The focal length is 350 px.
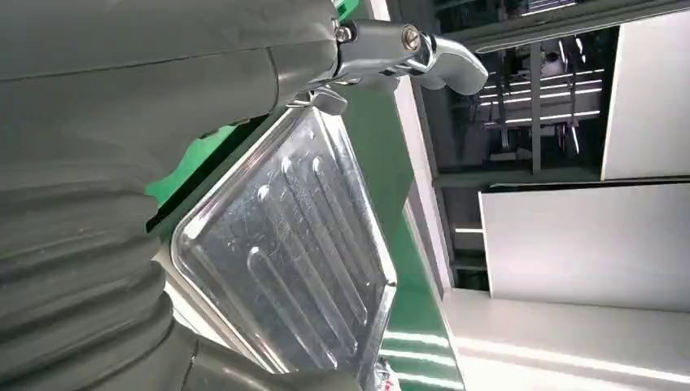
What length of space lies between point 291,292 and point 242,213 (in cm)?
8.7

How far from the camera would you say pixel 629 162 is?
1993 mm

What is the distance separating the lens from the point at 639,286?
2222 millimetres

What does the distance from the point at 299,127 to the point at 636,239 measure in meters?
2.58

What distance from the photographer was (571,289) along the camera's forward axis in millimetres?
2422

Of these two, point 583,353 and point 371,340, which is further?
point 583,353

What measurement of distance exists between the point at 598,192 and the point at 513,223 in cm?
53.7

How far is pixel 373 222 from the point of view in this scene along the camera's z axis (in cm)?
41.7

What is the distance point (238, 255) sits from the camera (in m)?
0.23

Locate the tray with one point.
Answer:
(302, 245)

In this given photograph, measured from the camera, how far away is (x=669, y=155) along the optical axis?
189.9 centimetres

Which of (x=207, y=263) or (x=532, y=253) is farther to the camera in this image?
(x=532, y=253)

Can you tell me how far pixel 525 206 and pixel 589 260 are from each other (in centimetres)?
54.6

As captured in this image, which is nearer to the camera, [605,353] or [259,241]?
[259,241]

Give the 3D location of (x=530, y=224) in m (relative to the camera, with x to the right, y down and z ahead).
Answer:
(1.219, 0.187, 2.365)

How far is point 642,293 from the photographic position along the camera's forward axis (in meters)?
2.24

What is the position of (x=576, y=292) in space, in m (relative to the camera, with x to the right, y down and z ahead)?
(1.578, 0.672, 2.418)

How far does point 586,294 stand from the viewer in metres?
2.39
